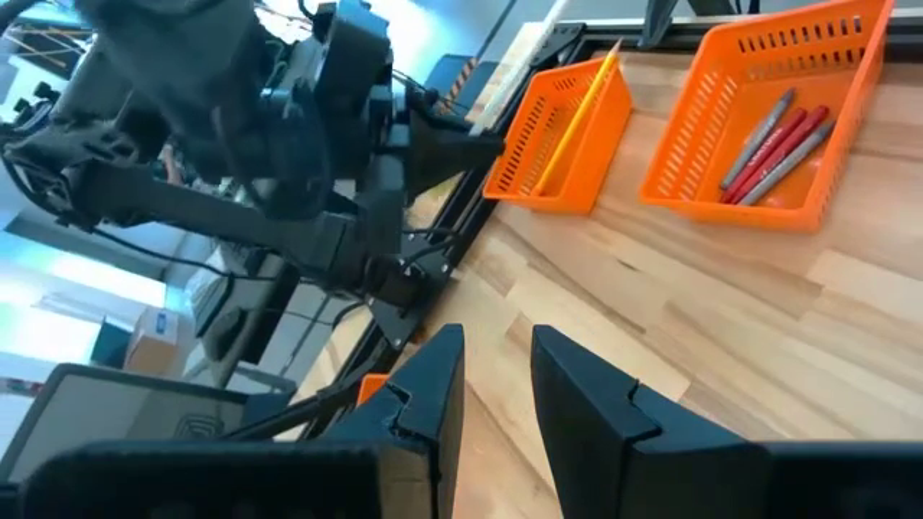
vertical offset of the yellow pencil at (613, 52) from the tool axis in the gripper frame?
up: 85 millimetres
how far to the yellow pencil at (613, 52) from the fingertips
397 millimetres
